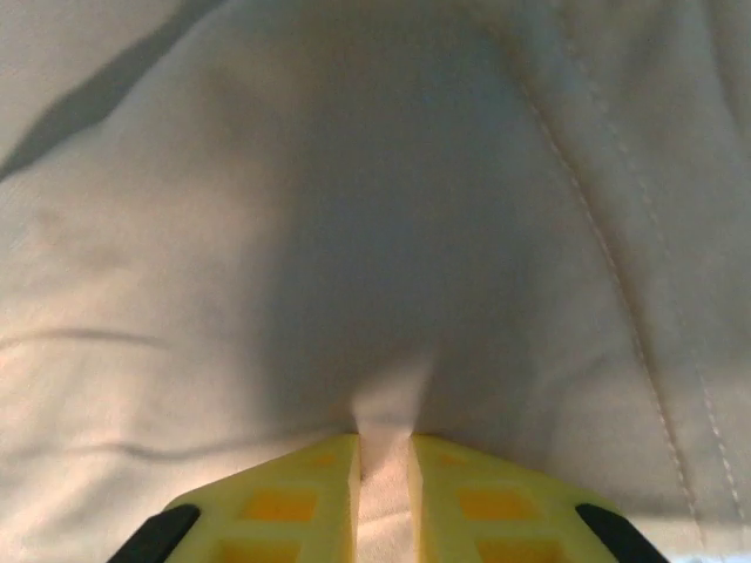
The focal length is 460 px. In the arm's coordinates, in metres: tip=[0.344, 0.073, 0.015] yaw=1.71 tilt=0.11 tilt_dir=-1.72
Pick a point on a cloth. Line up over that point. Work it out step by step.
Cloth: pixel (296, 223)
Going straight down, the gripper lands at: (384, 450)
Offset right in the image ≈ -0.013 m
Offset up in the image ≈ 0.048 m
Image right, in the arm's axes = (cos(yaw), sin(yaw)) = (cos(1.71), sin(1.71)) = (-0.139, 0.990)
Image up, in the arm's axes = (-sin(yaw), cos(yaw)) = (-0.990, -0.139)
Move = offset right × image right + offset up × image up = -0.013 × (-0.139, 0.990) + 0.048 × (-0.990, -0.139) = (-0.046, -0.020) m
New position = tip + move = (0.344, 0.073) + (-0.046, -0.020) = (0.298, 0.053) m
Distance to move = √((-0.046)² + (-0.020)²) = 0.050 m
Lined up already (within 0.02 m)? 0.050 ≥ 0.02, so no
